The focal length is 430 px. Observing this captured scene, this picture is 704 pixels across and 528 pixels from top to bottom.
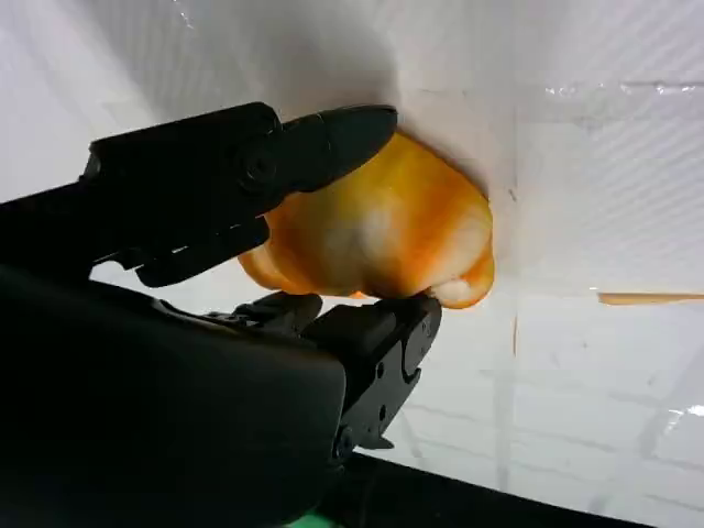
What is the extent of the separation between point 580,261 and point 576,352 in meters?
0.069

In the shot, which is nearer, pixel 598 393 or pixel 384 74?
pixel 384 74

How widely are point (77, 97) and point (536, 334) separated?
0.786 ft

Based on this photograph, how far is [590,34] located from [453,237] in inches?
2.50

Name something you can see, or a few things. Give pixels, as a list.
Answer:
- bread [385,235]

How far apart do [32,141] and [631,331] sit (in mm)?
315

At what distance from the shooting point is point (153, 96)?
0.567 feet

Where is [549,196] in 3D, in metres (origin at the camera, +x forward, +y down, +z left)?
(0.144, -0.024, -0.066)

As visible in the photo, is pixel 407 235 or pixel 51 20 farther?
pixel 51 20

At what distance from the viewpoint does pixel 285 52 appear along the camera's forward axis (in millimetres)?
136

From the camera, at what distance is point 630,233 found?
5.67 inches

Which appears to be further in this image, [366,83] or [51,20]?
[51,20]

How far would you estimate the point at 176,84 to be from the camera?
0.535ft

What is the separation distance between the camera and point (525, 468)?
0.367 m

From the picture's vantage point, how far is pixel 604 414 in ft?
0.809

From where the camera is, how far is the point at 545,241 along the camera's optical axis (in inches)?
6.29

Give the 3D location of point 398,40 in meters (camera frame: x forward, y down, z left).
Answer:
(0.120, -0.064, -0.013)

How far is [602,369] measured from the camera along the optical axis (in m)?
0.212
